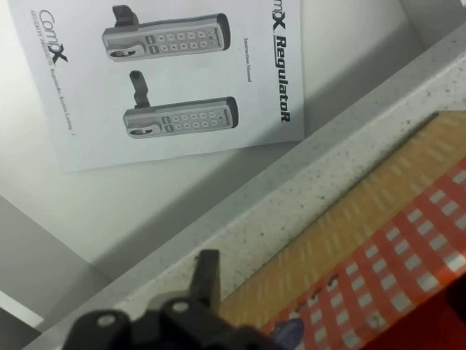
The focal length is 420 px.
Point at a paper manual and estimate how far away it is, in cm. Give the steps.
Pixel: (167, 76)
Endpoints: (36, 85), (301, 76)
Size in pixels = sqrt((301 - 36)^2 + (85 - 76)^2) = 265 px
Actual size ≈ 20.8 cm
Distance = focal length * actual size / size in pixels = 420 * 20.8 / 265 = 33.0 cm
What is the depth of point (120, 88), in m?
0.34
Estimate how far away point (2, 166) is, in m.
0.36
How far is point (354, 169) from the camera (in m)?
0.22
